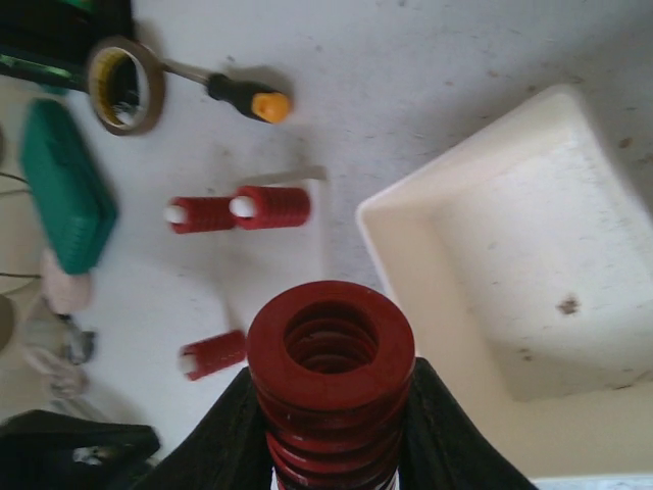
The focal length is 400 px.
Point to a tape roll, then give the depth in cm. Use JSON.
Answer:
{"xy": [123, 84], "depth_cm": 43.6}

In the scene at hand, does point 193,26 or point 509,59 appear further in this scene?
point 193,26

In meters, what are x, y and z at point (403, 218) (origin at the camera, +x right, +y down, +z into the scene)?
(0.047, -0.015, 0.236)

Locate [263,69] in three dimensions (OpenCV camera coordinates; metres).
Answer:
(-0.050, -0.145, 0.330)

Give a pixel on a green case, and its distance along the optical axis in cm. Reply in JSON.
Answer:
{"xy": [66, 199], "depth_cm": 47.0}

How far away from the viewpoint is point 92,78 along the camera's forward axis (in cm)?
42.5

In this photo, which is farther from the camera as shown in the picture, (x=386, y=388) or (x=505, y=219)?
(x=505, y=219)

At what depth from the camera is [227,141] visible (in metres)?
0.36

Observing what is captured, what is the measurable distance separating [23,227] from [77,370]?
9.36 inches

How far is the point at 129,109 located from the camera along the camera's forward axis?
1.435 ft

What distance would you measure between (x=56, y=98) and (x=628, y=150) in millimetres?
673

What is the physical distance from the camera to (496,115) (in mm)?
226

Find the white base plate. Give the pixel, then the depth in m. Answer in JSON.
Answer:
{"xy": [281, 260], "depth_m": 0.333}

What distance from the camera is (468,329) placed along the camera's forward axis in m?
0.24

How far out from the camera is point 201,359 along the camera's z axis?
12.31 inches

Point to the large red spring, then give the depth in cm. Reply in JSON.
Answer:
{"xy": [332, 352], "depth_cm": 9.5}

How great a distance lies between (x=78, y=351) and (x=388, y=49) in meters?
0.60

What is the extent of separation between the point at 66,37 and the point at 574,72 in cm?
51.8

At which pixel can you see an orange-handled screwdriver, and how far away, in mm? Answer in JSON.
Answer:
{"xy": [245, 99], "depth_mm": 308}

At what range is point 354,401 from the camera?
2.65 inches

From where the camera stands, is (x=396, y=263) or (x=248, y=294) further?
(x=248, y=294)

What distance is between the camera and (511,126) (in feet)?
0.72
